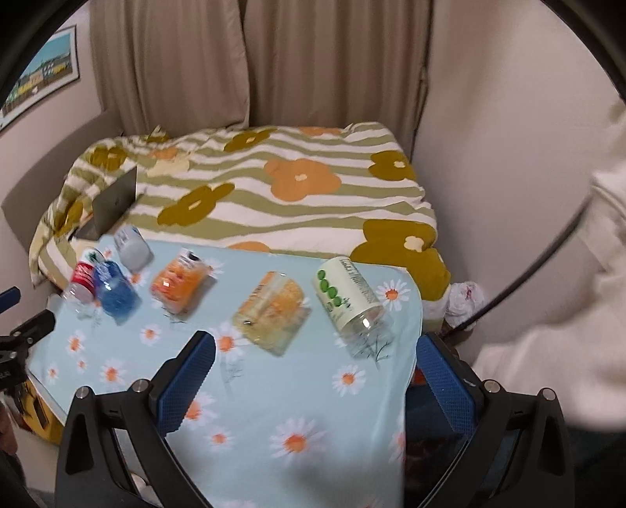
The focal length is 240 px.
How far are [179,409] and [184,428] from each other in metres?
0.23

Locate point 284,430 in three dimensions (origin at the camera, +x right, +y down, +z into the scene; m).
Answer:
(-0.034, 0.187, 0.225)

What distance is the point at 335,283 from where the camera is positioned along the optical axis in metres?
0.28

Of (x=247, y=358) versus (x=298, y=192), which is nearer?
(x=247, y=358)

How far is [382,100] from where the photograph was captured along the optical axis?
1.15 meters

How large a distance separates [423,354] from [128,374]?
0.37 m

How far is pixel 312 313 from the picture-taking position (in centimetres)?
32.2

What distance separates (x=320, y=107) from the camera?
3.954 feet

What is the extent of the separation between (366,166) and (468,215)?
449 millimetres

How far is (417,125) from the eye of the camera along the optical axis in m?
1.11

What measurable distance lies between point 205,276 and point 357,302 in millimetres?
222

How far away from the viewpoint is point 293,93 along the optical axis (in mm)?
1136

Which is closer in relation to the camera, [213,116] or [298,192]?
[298,192]

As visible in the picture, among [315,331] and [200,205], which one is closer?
[315,331]

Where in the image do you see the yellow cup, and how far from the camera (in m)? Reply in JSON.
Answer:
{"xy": [274, 309], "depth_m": 0.266}

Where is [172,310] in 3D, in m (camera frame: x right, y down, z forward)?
(-0.198, 0.062, 0.291)

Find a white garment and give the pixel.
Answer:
(566, 365)

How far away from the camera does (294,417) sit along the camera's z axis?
0.774 feet

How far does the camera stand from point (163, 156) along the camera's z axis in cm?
98.4
